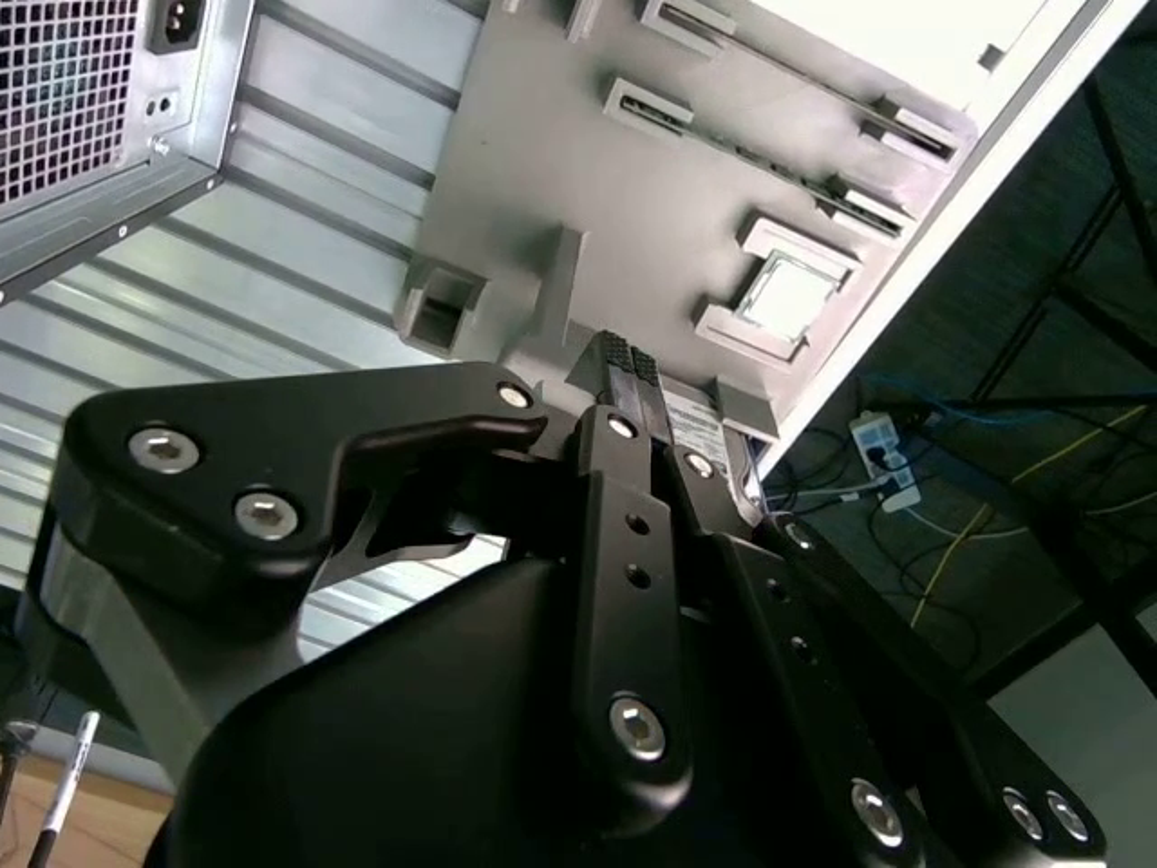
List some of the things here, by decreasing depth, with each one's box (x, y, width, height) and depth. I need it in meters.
1. white power strip: [850, 412, 72, 102], 1.321 m
2. silver metal power supply: [0, 0, 253, 302], 0.265 m

